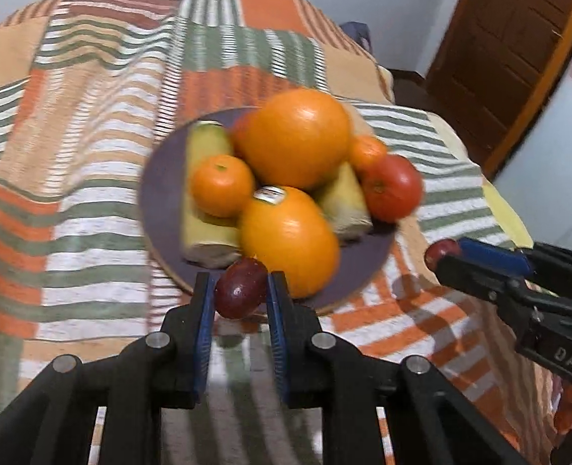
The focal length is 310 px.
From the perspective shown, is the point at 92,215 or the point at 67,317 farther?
the point at 92,215

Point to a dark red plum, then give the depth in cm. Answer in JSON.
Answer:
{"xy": [240, 294], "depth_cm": 11.8}

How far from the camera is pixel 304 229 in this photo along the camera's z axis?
0.155m

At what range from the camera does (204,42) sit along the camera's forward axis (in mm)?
343

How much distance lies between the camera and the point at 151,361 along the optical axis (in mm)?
68

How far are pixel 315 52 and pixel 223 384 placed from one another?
0.427m

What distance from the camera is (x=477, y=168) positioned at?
307 millimetres

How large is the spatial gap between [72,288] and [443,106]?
2.302m

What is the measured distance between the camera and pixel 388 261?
0.724 ft

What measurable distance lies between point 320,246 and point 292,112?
2.84 inches

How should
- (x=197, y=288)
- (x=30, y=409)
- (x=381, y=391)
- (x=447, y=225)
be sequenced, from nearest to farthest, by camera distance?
(x=30, y=409) < (x=381, y=391) < (x=197, y=288) < (x=447, y=225)

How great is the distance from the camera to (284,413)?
14.5 cm

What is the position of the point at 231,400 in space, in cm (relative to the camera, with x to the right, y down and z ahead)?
(-2.5, 8.9, 14.5)

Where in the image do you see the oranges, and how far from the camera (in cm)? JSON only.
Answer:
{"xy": [289, 241], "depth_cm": 15.2}

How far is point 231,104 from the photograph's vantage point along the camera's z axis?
0.283 m

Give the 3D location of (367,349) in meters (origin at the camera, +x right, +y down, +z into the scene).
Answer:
(0.051, 0.071, 0.176)

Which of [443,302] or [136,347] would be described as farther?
[443,302]

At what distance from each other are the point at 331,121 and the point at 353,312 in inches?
4.57

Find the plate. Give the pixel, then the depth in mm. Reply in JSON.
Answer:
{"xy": [161, 200], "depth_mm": 199}

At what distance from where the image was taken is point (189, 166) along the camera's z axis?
20.4 centimetres
